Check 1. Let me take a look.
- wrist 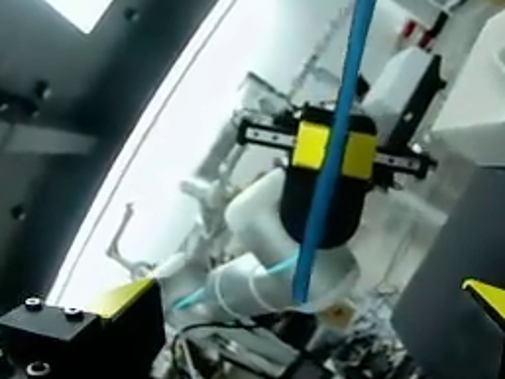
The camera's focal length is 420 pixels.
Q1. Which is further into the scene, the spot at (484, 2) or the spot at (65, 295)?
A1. the spot at (65, 295)

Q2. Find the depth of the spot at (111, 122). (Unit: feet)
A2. 16.1 ft

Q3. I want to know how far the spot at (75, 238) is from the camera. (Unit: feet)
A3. 16.6 ft

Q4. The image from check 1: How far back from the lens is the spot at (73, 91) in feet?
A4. 14.4 ft

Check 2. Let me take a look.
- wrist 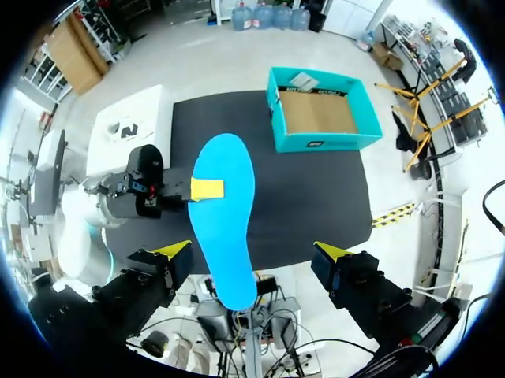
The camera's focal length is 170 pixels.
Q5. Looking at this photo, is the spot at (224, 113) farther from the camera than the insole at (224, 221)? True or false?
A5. true

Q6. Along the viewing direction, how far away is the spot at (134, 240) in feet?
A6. 1.8 ft

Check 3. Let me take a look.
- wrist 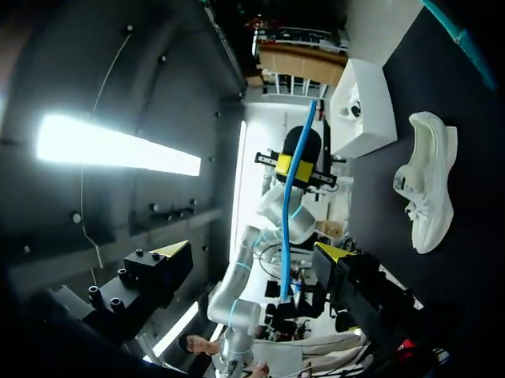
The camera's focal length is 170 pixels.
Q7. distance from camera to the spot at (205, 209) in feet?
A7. 15.5 ft

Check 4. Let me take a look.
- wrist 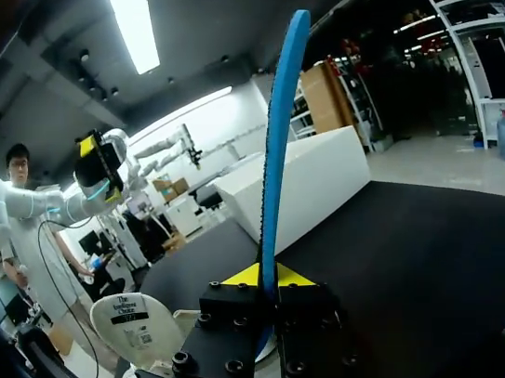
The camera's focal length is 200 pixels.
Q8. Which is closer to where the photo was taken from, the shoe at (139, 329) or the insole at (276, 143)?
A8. the insole

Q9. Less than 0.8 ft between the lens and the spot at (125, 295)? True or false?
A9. true

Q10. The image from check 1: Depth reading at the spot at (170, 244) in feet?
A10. 16.2 ft

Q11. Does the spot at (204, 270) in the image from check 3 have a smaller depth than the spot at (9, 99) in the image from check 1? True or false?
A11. false

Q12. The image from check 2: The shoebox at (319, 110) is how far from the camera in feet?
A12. 2.1 ft

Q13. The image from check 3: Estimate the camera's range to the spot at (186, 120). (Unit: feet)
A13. 11.1 ft

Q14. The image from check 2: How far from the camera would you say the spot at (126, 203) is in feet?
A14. 0.6 ft

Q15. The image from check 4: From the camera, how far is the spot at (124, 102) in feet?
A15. 11.7 ft

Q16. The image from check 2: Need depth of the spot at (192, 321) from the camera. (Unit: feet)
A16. 3.7 ft

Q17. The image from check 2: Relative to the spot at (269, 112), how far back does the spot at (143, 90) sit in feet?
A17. 2.9 ft

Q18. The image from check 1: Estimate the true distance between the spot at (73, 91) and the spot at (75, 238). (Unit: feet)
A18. 6.1 ft

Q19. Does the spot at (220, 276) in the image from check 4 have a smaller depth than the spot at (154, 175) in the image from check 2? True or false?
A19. false

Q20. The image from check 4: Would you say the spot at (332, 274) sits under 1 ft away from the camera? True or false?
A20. true

